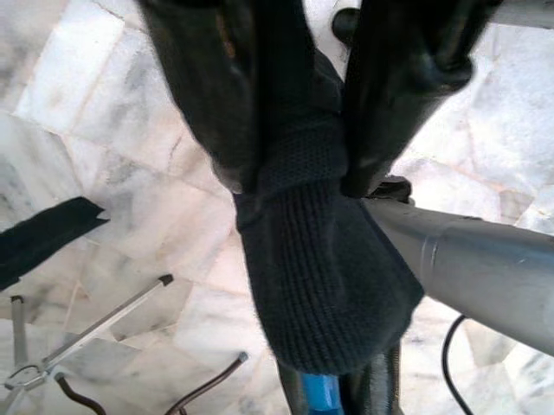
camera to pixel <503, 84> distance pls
798 mm
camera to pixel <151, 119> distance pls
801 mm
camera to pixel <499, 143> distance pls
851 mm
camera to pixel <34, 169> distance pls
838 mm
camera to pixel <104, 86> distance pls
770 mm
